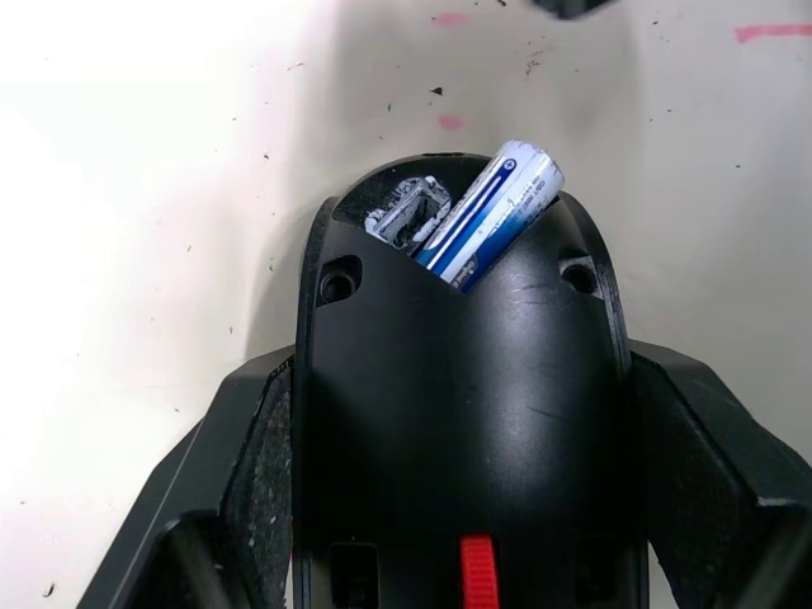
The battery at (x=520, y=183) width?
Around 1.3 cm, I'd say.
how long the battery at (x=520, y=183) in real life
About 3.1 cm.
